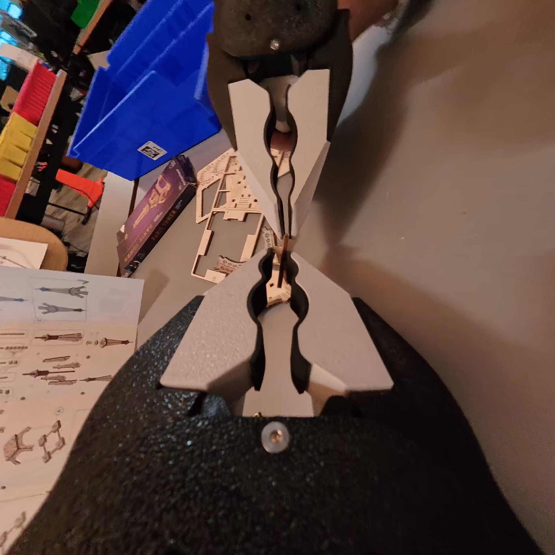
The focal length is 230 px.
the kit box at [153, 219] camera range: 36 cm
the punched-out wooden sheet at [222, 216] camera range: 30 cm
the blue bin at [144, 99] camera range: 29 cm
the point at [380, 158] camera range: 20 cm
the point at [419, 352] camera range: 15 cm
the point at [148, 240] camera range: 36 cm
